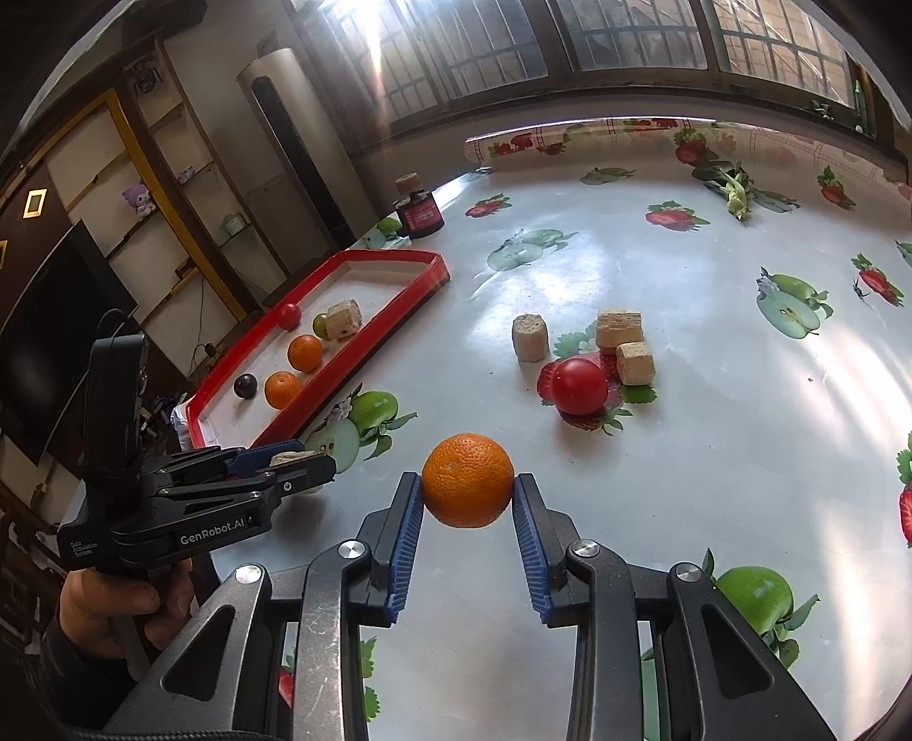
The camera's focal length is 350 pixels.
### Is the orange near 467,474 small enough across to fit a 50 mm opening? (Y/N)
Y.

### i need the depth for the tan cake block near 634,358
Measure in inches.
~7.1 in.

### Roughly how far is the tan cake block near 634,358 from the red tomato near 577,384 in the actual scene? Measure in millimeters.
~38 mm.

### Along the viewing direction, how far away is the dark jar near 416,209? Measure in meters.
~0.435 m.

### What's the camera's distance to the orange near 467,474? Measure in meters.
~0.113 m.

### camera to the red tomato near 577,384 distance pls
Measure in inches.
~7.1 in.

